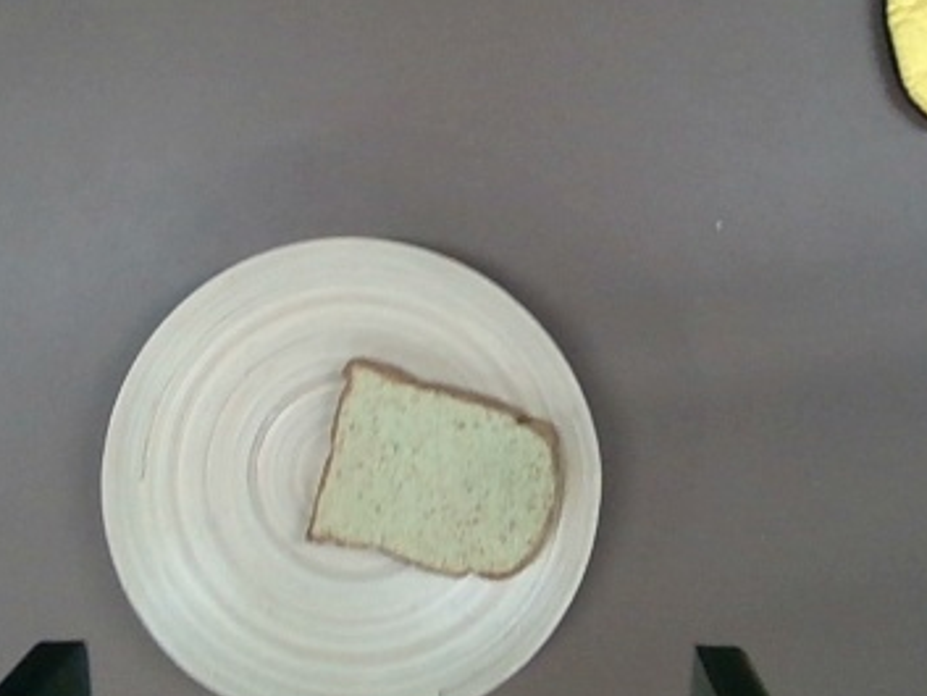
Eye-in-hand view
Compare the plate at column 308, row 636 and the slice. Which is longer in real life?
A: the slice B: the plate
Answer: B: the plate
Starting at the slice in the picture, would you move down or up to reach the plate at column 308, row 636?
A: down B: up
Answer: A: down
